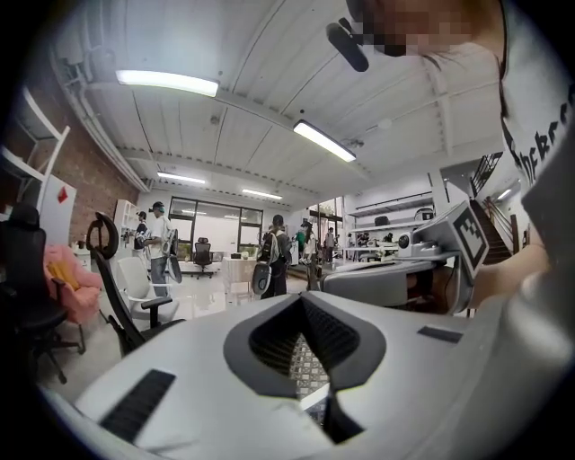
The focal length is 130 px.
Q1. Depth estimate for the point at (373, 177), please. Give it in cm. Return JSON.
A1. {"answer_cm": 281.7}

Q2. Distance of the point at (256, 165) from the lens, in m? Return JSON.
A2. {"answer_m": 2.629}

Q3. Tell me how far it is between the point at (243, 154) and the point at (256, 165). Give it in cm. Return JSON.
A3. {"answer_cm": 42.4}

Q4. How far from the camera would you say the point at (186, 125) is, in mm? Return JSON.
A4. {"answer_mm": 1369}

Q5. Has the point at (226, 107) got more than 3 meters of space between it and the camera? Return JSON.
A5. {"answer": false}

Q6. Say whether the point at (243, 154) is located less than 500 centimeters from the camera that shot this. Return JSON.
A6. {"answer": true}

